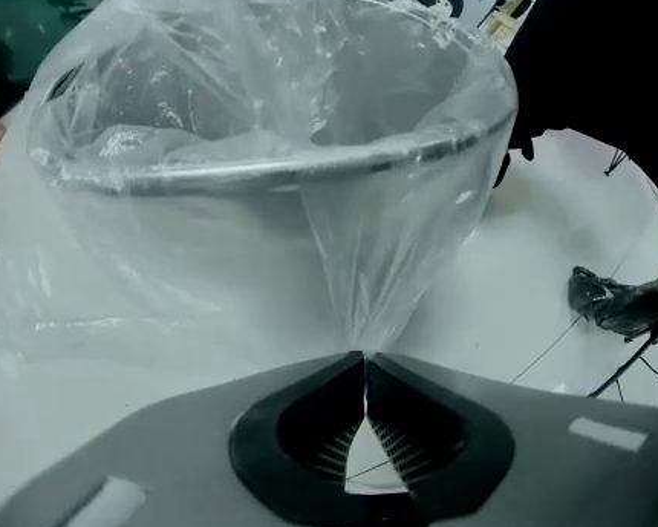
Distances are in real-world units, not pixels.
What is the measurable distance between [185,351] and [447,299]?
41.4cm

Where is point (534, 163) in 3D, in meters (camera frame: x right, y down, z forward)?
(0.568, -0.275, 0.458)

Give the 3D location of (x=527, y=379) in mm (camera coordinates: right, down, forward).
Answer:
(331, 210, 293)

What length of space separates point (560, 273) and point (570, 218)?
0.19 m

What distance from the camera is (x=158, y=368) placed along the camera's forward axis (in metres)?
0.31

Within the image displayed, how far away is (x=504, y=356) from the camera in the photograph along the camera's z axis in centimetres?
30.9

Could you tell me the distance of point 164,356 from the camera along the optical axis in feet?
1.04

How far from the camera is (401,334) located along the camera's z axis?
1.073 feet

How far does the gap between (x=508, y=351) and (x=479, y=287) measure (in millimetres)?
124

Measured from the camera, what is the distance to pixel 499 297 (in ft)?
1.12

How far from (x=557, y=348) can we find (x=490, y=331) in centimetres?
17.3

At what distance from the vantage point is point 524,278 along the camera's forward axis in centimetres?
35.3

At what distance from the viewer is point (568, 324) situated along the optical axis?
319mm

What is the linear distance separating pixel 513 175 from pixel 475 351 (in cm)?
43.8

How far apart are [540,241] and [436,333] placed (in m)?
0.33

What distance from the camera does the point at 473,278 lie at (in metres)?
0.35

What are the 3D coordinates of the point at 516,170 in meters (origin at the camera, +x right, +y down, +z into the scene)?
(0.468, -0.230, 0.441)

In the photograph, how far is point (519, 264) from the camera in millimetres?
362
